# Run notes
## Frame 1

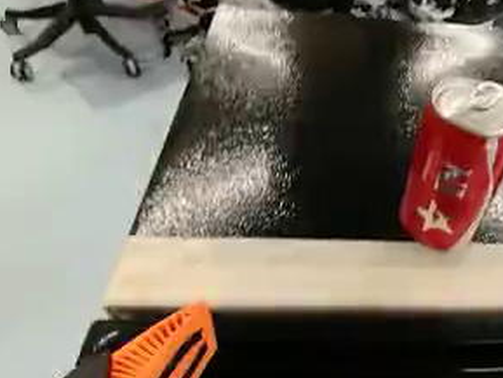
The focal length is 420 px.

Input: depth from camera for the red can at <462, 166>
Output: 8.2 in.
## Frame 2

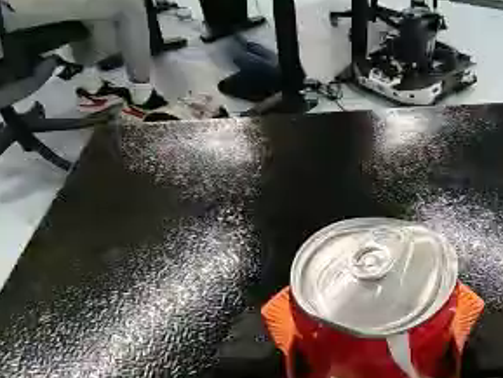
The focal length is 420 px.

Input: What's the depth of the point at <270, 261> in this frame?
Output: 11.0 in.
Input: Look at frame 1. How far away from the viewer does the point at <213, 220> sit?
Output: 11.7 in.
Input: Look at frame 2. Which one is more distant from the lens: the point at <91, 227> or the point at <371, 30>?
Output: The point at <371, 30>.
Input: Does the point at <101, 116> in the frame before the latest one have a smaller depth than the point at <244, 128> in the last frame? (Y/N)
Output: N.
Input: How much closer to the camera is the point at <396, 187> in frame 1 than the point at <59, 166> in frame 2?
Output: 59.8 in.
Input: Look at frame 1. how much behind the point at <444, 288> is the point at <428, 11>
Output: 72.9 in.
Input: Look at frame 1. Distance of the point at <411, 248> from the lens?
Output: 10.4 in.
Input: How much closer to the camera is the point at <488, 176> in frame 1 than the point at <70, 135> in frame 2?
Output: 78.1 in.
